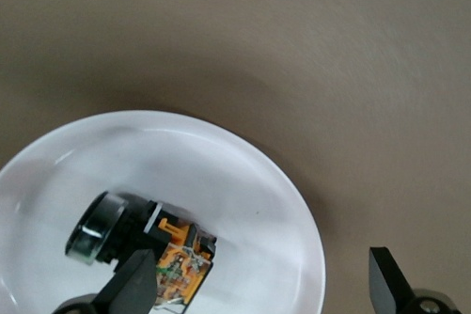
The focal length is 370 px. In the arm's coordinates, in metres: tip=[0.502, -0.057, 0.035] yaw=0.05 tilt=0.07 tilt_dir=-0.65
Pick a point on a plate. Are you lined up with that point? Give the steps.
Plate: pixel (256, 206)
Spot straight below the gripper: (261, 217)
Error right in the image ≈ -0.003 m
Error up in the image ≈ 0.006 m
Image right, in the arm's axes = (cos(yaw), sin(yaw)) = (cos(0.05), sin(0.05)) = (0.999, 0.050)
Image up, in the arm's axes = (-sin(yaw), cos(yaw)) = (-0.050, 0.999)
Move = error right × image right + error up × image up = -0.003 × (0.999, 0.050) + 0.006 × (-0.050, 0.999) = (-0.003, 0.006) m
Target = tip + move = (0.502, -0.057) + (-0.003, 0.006) = (0.499, -0.051) m
Length of the move = √((-0.003)² + 0.006²) = 0.007 m
Lined up (within 0.02 m)? 0.007 < 0.02, so yes
